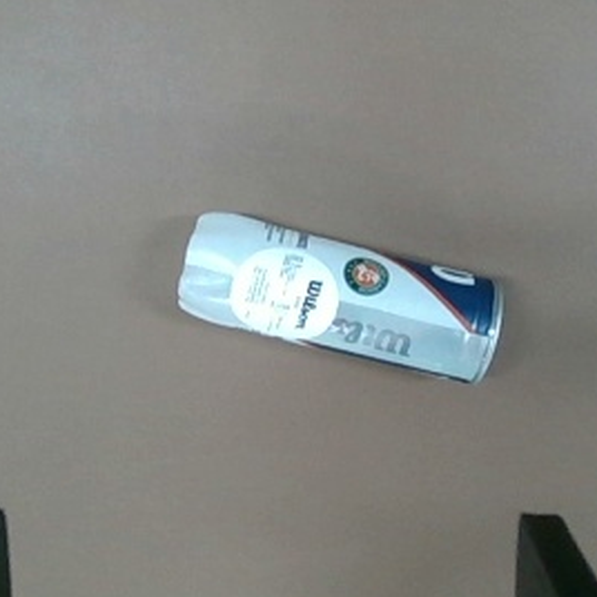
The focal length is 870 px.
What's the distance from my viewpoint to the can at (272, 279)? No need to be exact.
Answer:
That's 56 cm.
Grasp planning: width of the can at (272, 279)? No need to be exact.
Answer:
Close to 7 cm.
